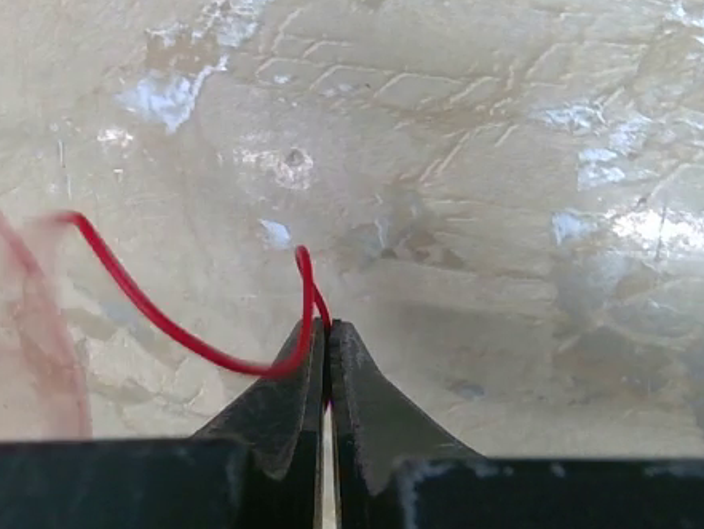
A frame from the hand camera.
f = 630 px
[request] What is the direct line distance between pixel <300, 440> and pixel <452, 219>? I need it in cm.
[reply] 9.6 cm.
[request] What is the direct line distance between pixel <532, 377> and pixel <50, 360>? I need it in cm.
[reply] 15.5 cm.
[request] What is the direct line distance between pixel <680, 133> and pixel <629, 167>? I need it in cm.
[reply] 1.3 cm.
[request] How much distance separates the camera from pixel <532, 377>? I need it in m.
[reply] 0.173 m.
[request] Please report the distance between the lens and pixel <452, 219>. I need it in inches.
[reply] 6.4 in.
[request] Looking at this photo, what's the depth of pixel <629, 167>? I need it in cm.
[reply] 15.0 cm.
